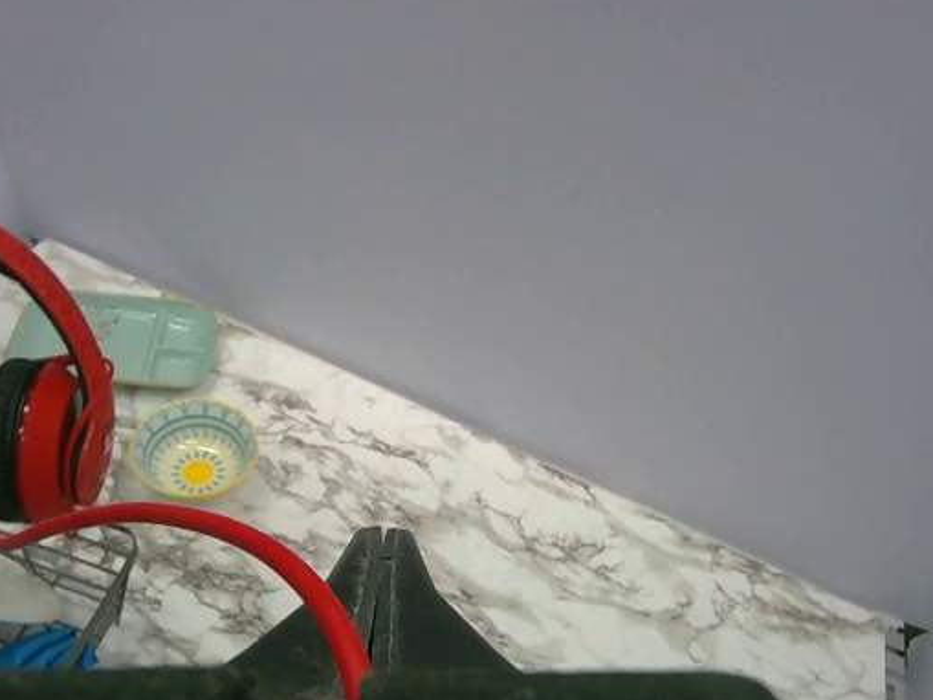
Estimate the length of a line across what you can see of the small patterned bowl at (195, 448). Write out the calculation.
Real span ~ 12.4 cm
Opposite edges: (129, 449), (257, 449)
Span in pixels = 257 - 129 = 128 px
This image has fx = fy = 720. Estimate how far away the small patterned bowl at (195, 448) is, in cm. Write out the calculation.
Distance from the camera = focal length * real span / span in pixels = 720 * 12.4 / 128 = 69.8 cm
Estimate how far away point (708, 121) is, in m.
0.525
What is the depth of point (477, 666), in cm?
8.5
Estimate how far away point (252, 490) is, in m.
0.749
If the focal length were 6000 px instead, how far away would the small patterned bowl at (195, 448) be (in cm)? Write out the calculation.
Distance from the camera = focal length * real span / span in pixels = 6000 * 12.4 / 128 = 581.2 cm
